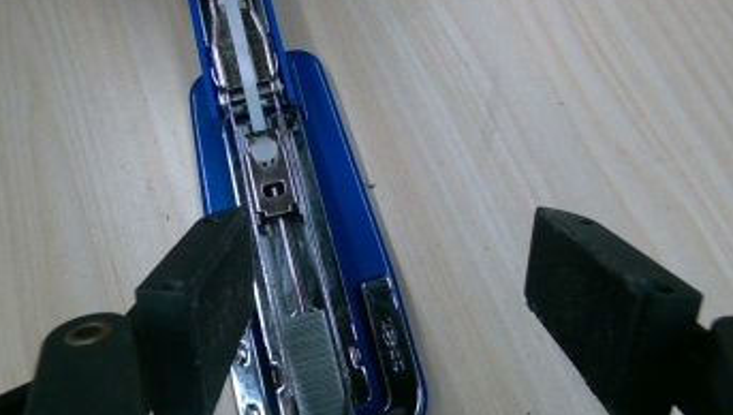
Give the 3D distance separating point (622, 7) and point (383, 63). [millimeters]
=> 94 millimeters
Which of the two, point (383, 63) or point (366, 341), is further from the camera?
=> point (383, 63)
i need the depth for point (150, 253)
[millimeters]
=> 157 millimeters
